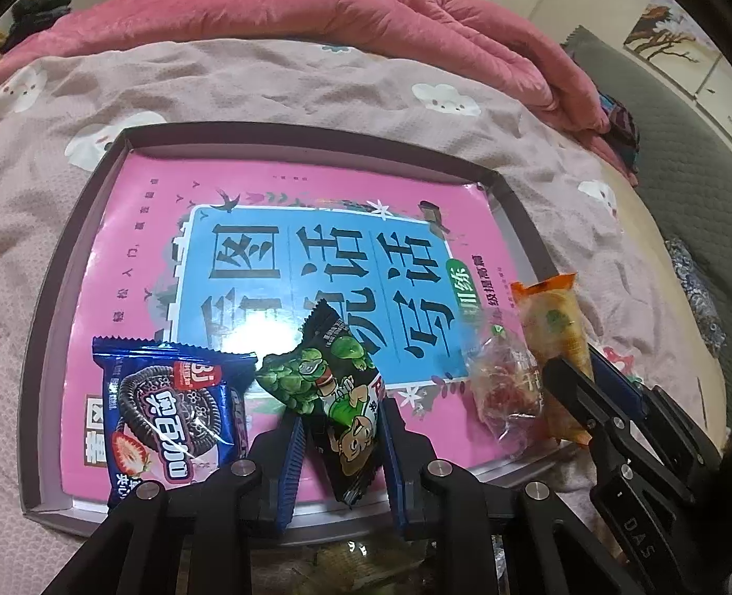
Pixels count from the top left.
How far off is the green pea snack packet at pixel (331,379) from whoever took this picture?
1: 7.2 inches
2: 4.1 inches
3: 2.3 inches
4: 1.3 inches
2

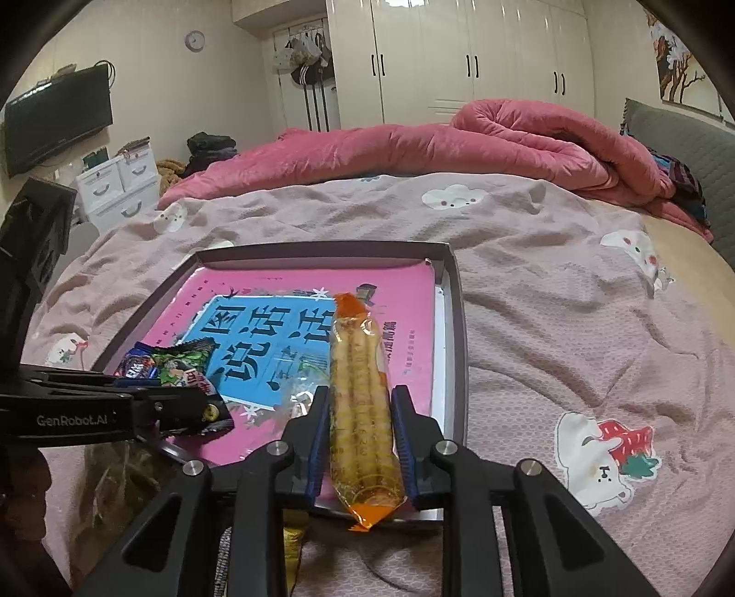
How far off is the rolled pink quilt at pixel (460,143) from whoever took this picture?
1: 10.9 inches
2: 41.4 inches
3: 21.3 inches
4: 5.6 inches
3

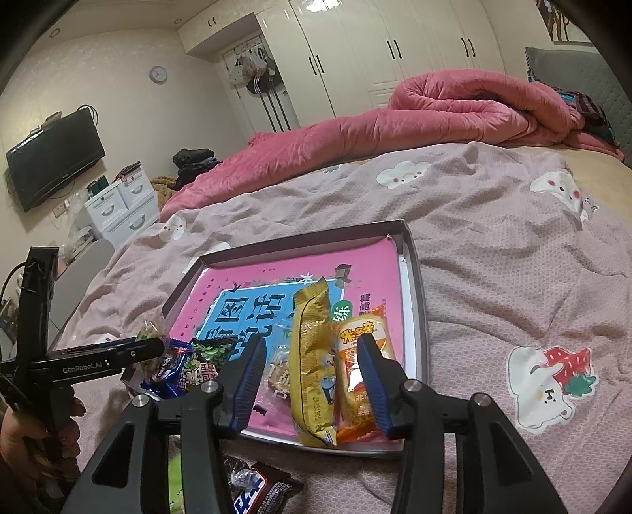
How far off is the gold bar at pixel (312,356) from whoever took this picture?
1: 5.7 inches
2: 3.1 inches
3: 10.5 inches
1

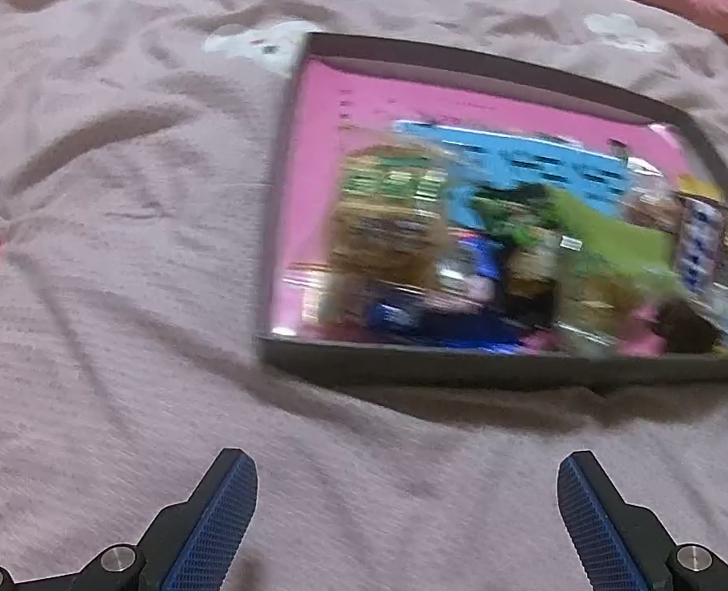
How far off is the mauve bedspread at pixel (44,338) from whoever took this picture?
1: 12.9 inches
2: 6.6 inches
2

